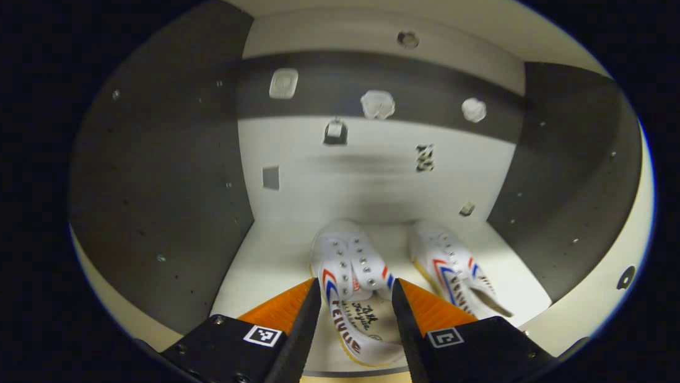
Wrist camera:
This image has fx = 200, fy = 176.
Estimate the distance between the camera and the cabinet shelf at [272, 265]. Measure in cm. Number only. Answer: 23.0
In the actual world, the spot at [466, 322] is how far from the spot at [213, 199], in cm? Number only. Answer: 25.7
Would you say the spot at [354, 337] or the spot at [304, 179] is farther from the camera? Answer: spot at [304, 179]
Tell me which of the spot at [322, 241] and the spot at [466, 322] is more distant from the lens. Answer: spot at [322, 241]
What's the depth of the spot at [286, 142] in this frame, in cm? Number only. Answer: 25.3
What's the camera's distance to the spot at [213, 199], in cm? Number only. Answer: 19.6
